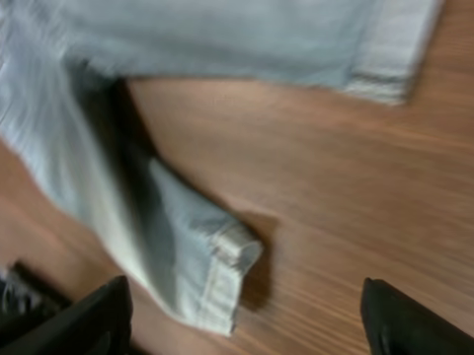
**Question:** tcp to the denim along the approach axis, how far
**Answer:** 13.0 inches in the pointing direction.

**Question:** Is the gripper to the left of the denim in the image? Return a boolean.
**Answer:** false

